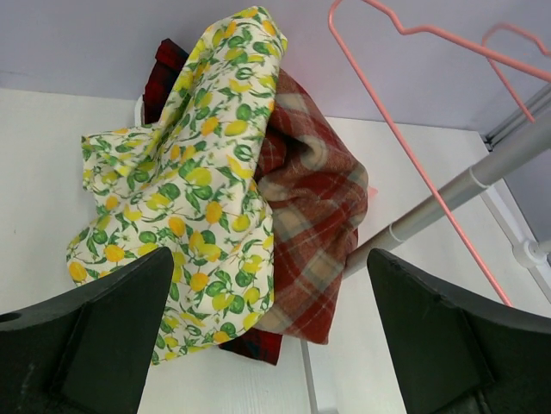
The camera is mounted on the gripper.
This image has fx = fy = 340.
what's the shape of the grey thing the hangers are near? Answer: it's a long, straight round pole.
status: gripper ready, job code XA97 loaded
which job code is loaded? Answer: xa97
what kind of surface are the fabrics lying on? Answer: they're on a flat, white surface.
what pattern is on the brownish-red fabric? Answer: a plaid check pattern
Depth to the lemon-print cloth @ x=182, y=216, please. Round it. Answer: approximately 35 cm
